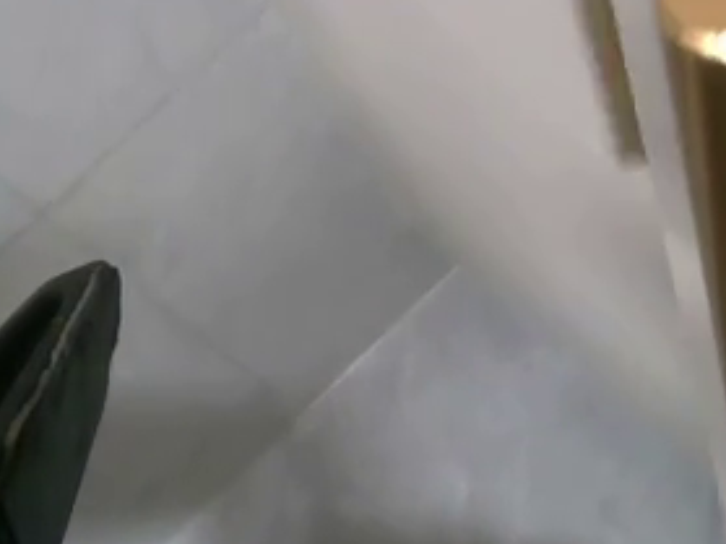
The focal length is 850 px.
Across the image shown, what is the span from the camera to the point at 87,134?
0.556 metres

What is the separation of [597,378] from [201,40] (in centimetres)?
45.0

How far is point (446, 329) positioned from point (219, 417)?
0.238m

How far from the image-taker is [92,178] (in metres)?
0.579

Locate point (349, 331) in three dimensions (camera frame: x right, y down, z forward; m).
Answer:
(-0.012, 0.058, 0.813)

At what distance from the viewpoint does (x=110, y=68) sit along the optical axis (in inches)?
21.21

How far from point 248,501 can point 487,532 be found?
0.256m

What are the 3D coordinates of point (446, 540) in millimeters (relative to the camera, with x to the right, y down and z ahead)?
(74, 240, 753)

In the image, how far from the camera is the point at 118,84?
1.794 feet

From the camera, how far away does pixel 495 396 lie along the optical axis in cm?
79.4

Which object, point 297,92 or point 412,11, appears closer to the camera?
point 412,11

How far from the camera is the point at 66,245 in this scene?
600mm

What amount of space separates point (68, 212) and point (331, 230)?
8.65 inches

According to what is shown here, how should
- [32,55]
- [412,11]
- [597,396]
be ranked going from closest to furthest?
1. [412,11]
2. [32,55]
3. [597,396]

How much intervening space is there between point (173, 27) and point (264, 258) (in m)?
0.220

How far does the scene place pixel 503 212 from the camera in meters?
0.523

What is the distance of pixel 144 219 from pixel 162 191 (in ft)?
0.087

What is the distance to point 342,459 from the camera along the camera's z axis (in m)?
0.837

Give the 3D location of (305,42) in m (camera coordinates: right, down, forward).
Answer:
(-0.039, -0.157, 0.595)

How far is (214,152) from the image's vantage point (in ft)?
2.018

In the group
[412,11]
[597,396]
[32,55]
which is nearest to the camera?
[412,11]

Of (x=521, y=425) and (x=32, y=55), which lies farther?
(x=521, y=425)
